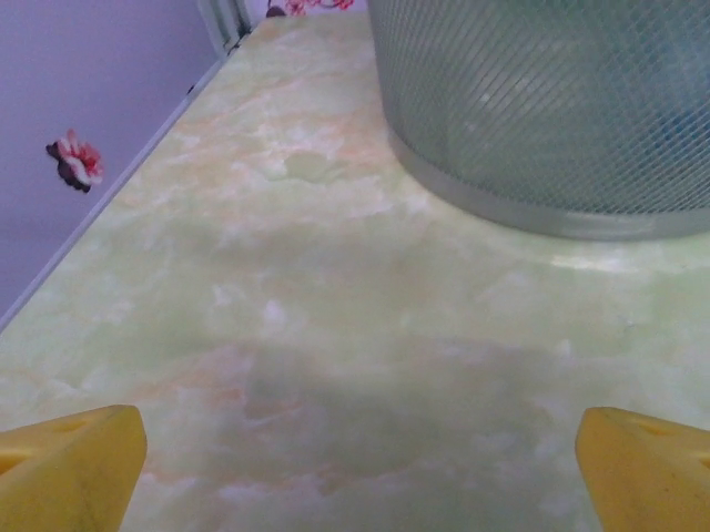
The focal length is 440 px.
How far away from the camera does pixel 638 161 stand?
6.06 inches

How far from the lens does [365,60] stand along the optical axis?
32.0 centimetres

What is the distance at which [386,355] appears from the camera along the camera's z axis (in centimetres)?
16.6

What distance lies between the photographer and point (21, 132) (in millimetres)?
277

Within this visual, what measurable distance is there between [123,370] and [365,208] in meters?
0.131

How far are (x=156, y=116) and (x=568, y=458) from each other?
39.2 centimetres

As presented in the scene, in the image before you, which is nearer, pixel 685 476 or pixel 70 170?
pixel 685 476

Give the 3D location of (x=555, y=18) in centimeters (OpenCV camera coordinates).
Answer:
(5.6, -7.0, 12.2)

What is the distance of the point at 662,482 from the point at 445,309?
10.9cm

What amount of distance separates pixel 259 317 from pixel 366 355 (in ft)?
0.168

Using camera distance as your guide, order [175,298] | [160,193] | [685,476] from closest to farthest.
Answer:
[685,476] < [175,298] < [160,193]

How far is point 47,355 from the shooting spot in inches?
7.61

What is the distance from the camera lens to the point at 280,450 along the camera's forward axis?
15.0cm

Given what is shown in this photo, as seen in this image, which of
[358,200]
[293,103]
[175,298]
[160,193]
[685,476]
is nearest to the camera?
[685,476]

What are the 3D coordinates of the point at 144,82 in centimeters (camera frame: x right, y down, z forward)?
(-17.7, -15.4, 36.4)

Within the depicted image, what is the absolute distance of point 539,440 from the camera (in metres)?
0.138

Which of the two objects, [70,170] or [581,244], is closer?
[581,244]

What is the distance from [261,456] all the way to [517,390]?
91 mm

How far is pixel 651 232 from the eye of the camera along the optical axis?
0.175m

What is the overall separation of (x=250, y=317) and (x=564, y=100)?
0.474 ft

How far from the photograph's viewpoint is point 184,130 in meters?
0.298

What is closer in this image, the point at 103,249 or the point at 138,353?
the point at 138,353

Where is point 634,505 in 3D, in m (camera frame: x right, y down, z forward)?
(0.048, 0.042, 0.075)
